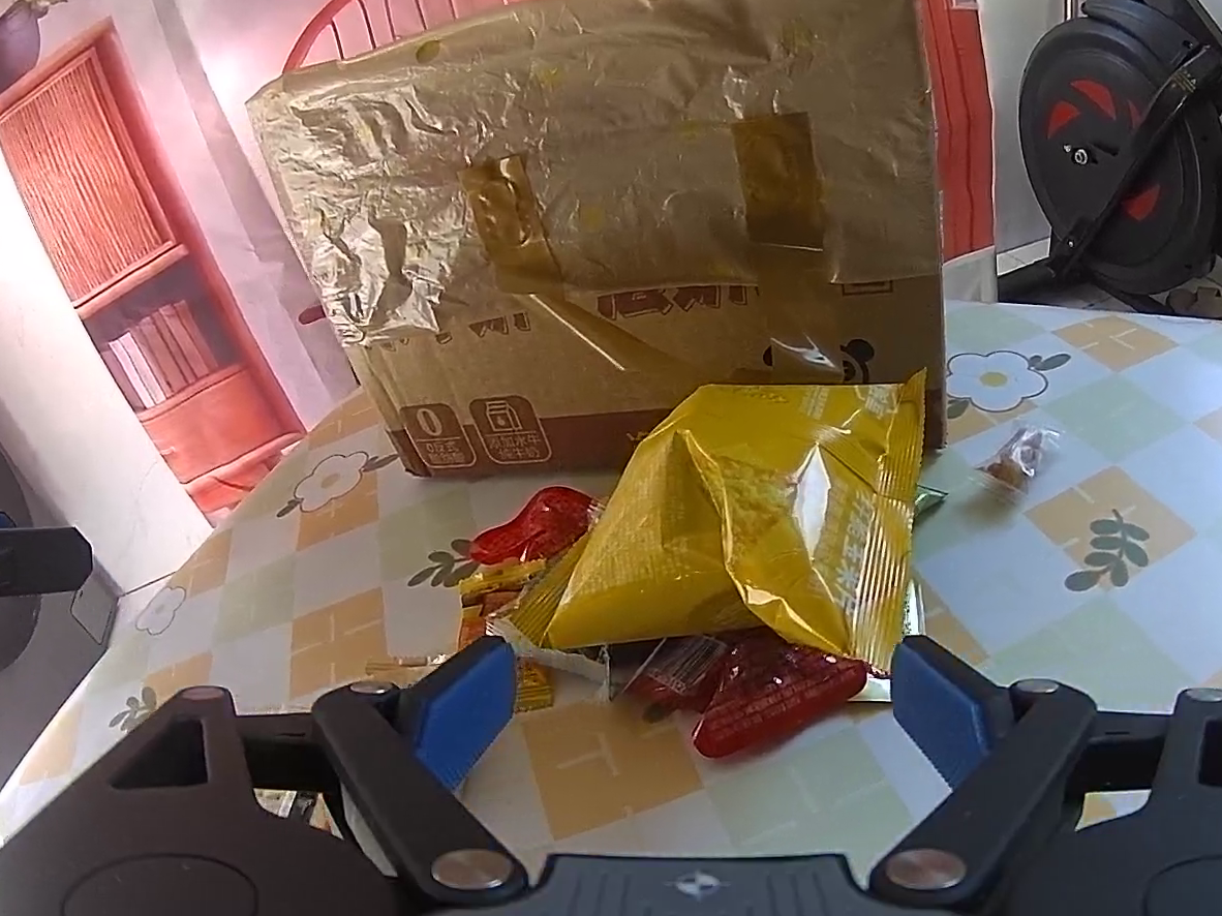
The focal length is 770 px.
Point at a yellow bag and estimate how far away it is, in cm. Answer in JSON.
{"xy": [756, 529], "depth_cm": 22.0}
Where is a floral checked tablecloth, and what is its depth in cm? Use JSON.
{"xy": [1219, 563], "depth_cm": 25.5}
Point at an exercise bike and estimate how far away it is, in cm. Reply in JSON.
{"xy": [1219, 168], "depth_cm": 87.6}
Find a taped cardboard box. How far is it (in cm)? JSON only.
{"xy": [642, 232], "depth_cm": 29.6}
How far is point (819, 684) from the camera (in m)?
0.257
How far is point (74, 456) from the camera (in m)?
1.096
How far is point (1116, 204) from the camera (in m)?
1.084
